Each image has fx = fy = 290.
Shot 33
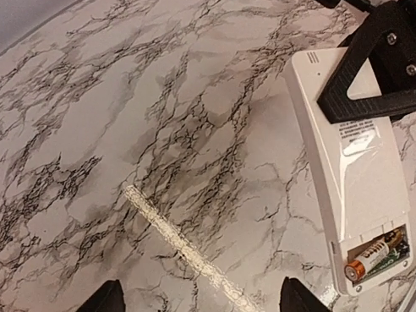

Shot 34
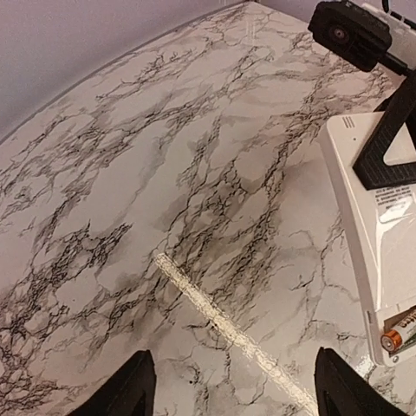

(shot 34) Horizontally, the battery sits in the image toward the right.
